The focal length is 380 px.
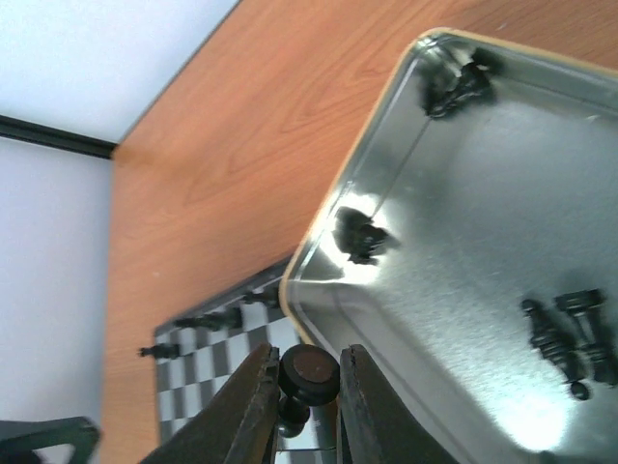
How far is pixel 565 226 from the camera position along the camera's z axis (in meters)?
0.183

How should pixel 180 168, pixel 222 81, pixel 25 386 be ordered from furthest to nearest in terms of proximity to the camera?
pixel 25 386, pixel 180 168, pixel 222 81

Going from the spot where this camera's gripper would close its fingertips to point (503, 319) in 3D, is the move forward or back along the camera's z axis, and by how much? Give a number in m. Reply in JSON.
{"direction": "forward", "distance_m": 0.103}

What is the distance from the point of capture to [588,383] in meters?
0.169

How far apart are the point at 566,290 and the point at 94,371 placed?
0.761 metres

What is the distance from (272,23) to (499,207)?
12.26 inches

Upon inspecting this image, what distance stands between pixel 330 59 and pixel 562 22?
175 millimetres

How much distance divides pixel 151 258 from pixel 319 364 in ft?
1.705

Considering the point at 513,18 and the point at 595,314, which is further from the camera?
the point at 513,18

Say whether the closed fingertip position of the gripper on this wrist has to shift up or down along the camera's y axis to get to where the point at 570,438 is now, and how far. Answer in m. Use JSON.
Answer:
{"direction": "down", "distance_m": 0.063}

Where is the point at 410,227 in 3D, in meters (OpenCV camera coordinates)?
(0.066, -0.002, 0.245)

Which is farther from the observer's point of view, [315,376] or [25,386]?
[25,386]

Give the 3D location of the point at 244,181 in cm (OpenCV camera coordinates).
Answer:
(-6.7, -5.1, 39.7)

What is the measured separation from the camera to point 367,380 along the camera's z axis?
70mm

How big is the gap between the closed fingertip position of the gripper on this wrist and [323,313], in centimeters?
16.8

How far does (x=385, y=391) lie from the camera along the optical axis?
6.6 cm

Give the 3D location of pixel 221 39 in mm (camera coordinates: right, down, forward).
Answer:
(-110, -241, 474)

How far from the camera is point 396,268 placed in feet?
0.819

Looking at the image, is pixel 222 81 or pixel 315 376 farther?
pixel 222 81

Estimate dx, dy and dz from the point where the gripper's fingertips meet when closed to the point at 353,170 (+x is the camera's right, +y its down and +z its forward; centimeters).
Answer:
(2.5, -6.8, 12.7)

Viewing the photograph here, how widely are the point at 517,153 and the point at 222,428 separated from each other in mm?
207

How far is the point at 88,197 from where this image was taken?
0.761 metres

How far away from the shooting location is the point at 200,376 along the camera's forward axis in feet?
1.256

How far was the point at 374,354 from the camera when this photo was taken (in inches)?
9.91

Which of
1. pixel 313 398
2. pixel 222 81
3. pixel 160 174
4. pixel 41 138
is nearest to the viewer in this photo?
pixel 313 398

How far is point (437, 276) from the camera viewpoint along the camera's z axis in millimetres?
228

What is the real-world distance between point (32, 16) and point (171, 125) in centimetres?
20.9
